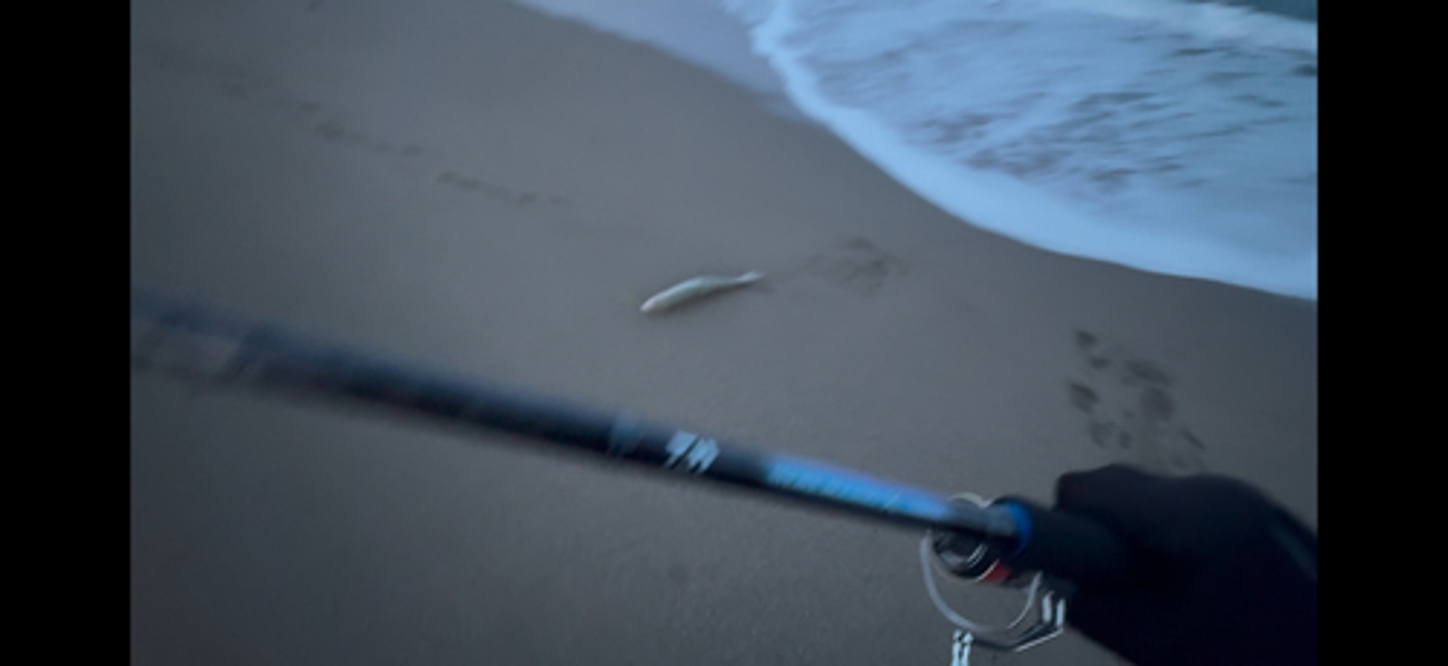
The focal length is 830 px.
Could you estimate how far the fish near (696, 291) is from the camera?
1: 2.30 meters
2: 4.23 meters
1
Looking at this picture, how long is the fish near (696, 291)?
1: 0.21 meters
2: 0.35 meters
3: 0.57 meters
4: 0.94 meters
2
